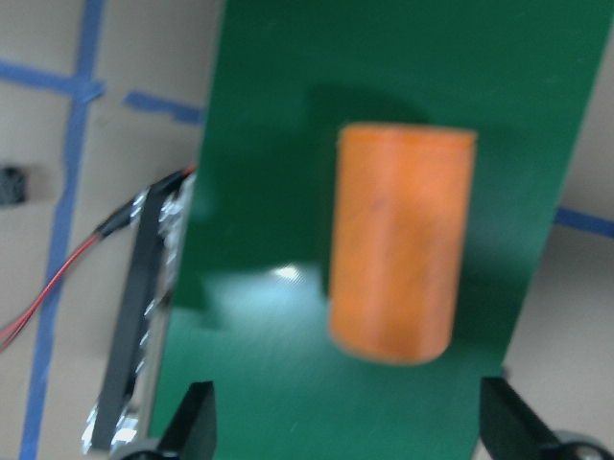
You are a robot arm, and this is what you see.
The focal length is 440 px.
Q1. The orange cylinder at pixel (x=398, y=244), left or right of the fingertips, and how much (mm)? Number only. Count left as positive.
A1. -19

